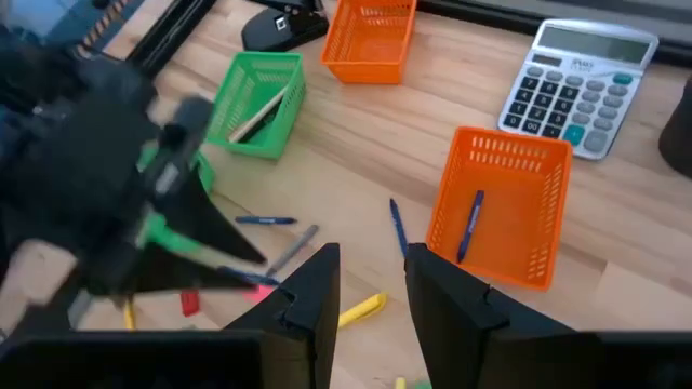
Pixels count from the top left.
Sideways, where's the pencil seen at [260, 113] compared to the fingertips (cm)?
13.3 to the left
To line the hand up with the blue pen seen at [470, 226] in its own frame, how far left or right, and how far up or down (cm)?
12.9 to the right, then 10.9 down
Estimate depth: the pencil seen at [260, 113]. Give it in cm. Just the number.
50.9
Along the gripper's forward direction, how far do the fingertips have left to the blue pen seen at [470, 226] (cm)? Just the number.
25.4
